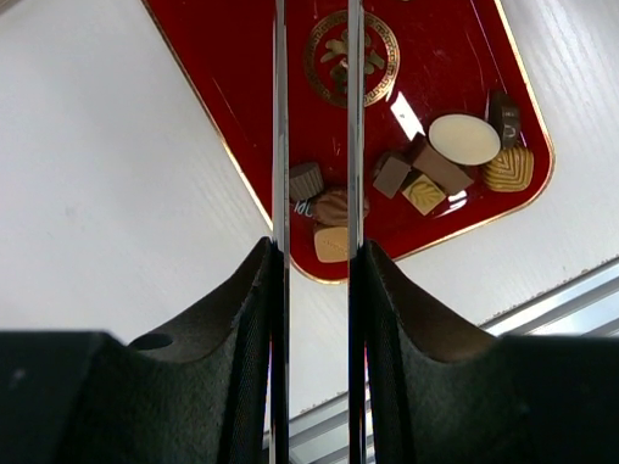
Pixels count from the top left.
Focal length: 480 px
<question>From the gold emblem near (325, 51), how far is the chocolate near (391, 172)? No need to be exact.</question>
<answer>roughly 8 cm</answer>
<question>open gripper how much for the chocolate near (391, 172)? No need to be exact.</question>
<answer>That'd be about 2 cm.</answer>
